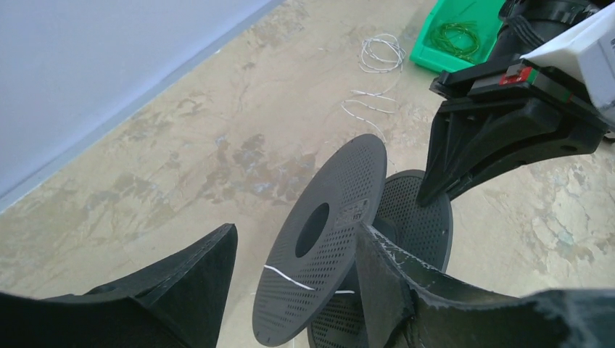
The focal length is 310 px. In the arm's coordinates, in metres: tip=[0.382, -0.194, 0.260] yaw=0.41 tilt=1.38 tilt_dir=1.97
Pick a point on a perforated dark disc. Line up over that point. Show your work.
Perforated dark disc: pixel (312, 250)
Where the gripper would land: (298, 276)
Offset right in the picture ≈ 0.010 m
Offset up in the picture ≈ 0.018 m
Picture right, in the arm's axes = (cos(yaw), sin(yaw)) = (cos(0.41), sin(0.41)) = (0.917, 0.399)
Picture up, in the arm's axes = (-sin(yaw), cos(yaw)) = (-0.399, 0.917)
Move = offset right × picture right + offset up × picture up = 0.010 × (0.917, 0.399) + 0.018 × (-0.399, 0.917) = (0.002, 0.020) m
Goal = tip + move = (0.382, -0.194) + (0.002, 0.020) = (0.384, -0.174) m
Distance to move = √(0.002² + 0.020²) = 0.02010 m
Lined up before the move (within 0.02 m)? 0.02010 ≥ 0.02, so no
